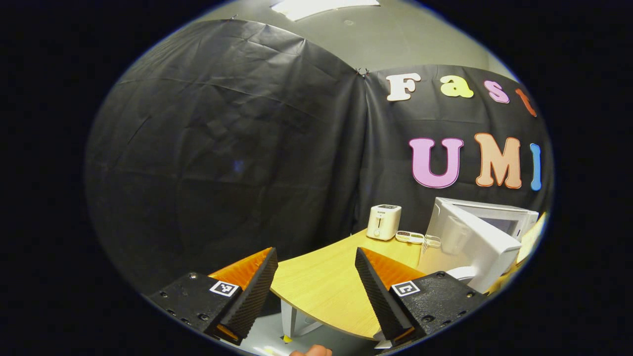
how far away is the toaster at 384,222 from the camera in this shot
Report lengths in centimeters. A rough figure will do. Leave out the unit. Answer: 61
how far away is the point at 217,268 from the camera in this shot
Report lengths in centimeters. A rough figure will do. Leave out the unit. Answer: 41
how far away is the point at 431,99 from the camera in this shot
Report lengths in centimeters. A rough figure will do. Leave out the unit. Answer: 65
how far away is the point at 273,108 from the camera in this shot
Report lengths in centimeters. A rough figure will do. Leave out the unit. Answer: 55
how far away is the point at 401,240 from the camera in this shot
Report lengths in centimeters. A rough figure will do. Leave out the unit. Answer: 59
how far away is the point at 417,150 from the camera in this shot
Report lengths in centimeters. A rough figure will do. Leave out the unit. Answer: 73
